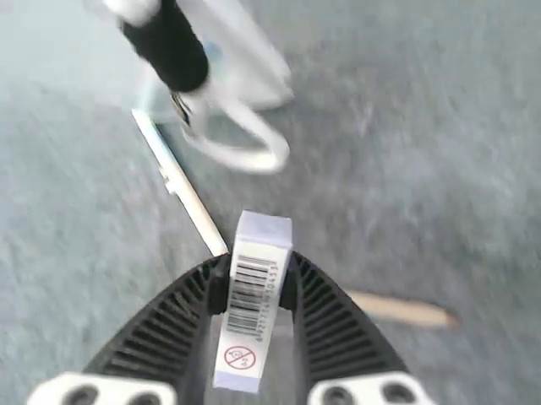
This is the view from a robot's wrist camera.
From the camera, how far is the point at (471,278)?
around 22.4 centimetres

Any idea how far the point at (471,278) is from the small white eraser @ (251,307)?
around 15.8 centimetres

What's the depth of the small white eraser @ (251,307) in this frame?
around 12.5 centimetres

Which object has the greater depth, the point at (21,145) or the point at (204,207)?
the point at (21,145)

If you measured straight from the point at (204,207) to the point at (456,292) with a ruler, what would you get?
around 17.5 centimetres

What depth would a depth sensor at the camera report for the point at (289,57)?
around 31.3 centimetres

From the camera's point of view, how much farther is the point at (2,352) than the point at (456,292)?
around 7.8 centimetres

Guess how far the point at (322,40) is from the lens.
around 30.6 centimetres

